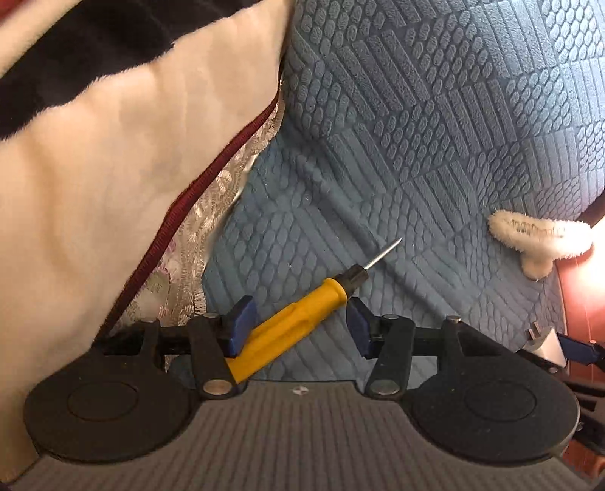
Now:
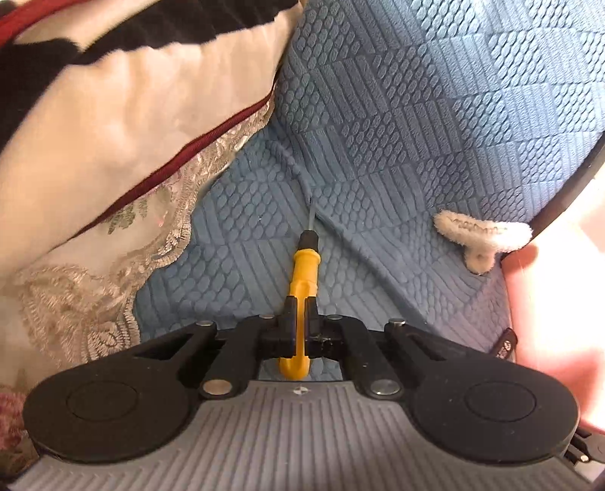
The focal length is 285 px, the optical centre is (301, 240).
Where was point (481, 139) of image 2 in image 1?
[539, 125]
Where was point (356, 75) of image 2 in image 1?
[386, 57]
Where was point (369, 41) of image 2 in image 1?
[397, 10]
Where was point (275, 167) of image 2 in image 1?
[298, 187]
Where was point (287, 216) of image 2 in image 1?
[323, 256]
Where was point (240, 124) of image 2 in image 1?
[244, 145]
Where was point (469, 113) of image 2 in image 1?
[525, 96]
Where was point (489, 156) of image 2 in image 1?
[548, 145]
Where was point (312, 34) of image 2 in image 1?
[319, 10]
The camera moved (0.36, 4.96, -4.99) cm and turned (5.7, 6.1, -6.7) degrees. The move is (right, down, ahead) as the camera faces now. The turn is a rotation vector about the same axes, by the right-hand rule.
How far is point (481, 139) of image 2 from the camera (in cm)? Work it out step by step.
In image 1: (539, 125)
Lens distortion: too large to triangulate
Depth by eye: about 24.0 cm
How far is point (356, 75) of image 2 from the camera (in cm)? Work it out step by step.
In image 1: (386, 57)
Lens distortion: too large to triangulate
Depth by eye: about 23.4 cm
